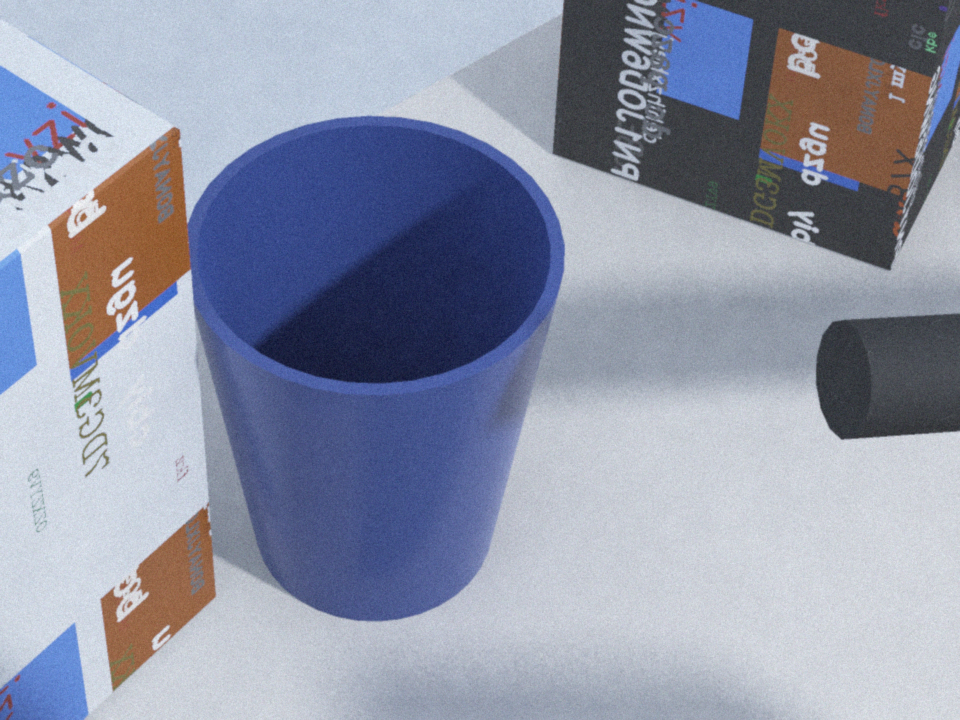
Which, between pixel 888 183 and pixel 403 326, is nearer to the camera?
pixel 403 326

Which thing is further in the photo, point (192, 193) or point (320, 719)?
point (192, 193)

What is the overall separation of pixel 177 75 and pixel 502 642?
4.352 ft

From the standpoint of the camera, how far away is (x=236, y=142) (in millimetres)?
1839

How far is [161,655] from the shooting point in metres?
0.59

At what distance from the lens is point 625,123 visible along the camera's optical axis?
2.239 feet

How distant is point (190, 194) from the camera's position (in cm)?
180.5

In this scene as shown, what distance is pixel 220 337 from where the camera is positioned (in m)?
0.53

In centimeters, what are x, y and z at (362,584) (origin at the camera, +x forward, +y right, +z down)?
(58.9, -2.6, 5.0)

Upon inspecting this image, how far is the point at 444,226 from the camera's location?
0.59 m

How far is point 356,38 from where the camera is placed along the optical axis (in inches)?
75.29

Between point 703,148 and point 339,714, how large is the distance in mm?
183

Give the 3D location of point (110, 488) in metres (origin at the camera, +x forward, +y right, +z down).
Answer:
(0.540, -0.075, 0.026)

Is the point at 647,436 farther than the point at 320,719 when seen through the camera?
Yes

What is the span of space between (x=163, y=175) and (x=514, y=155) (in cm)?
21.8

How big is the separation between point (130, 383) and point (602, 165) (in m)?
0.21

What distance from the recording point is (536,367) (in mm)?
559

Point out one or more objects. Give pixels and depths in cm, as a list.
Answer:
- cup [376,303]: 60.8 cm
